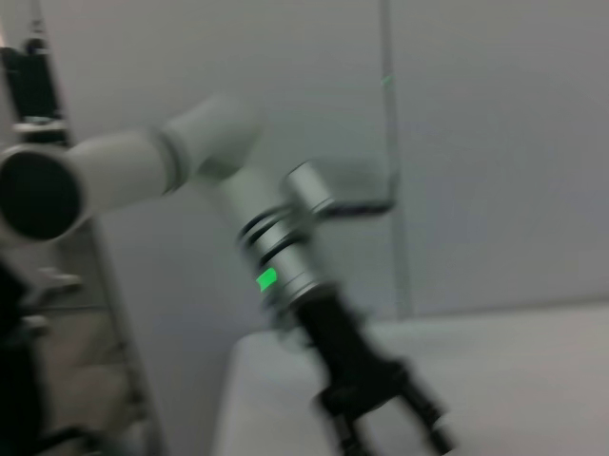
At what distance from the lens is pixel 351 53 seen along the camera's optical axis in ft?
2.192

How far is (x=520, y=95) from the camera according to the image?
0.693 meters

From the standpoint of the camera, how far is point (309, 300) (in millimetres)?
502

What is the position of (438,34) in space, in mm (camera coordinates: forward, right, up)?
(664, 146, 225)

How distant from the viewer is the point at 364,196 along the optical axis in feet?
2.404

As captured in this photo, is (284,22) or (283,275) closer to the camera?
(283,275)

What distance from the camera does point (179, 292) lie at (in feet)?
2.558

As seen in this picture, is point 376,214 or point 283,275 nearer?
point 283,275

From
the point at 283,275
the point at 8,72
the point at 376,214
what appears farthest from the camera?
the point at 8,72

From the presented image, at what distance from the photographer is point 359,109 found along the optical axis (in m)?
0.692

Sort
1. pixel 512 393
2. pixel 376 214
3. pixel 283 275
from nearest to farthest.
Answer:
pixel 283 275, pixel 512 393, pixel 376 214

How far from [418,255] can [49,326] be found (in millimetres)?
2424

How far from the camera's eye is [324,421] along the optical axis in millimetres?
616

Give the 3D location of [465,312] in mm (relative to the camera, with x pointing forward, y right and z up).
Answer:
(800, 215, -113)

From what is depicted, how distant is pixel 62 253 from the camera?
137.46 inches

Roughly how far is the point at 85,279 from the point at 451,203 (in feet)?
9.137

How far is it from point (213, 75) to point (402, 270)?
34.8 centimetres

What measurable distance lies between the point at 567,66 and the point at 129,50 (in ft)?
1.663

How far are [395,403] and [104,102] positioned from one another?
48.0cm

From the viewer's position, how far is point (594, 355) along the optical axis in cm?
68.4

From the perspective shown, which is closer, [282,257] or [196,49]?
[282,257]

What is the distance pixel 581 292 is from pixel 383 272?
0.273 meters

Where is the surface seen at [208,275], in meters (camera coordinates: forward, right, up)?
(0.772, -0.136, -0.060)
